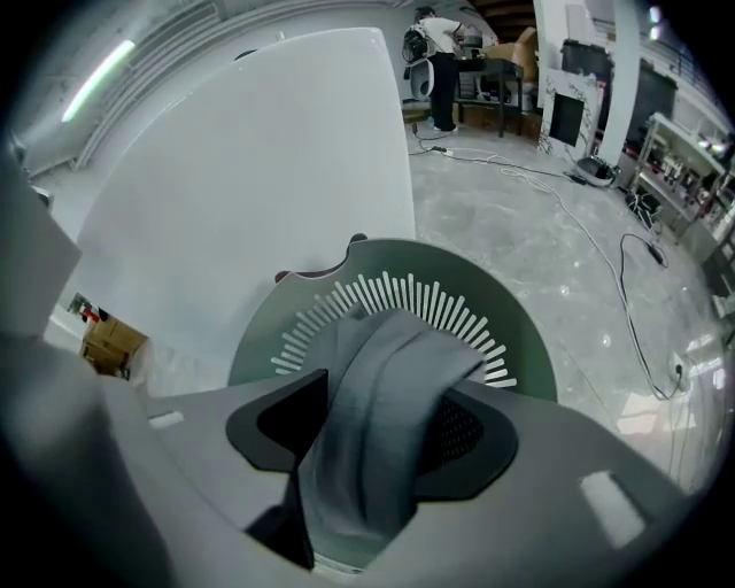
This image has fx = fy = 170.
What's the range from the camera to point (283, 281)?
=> 22.2 cm
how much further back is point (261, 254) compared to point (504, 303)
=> 11.1 cm
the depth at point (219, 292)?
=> 26.0 cm
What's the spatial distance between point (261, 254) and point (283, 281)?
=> 8.3 cm
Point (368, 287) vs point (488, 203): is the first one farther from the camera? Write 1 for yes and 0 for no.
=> 0
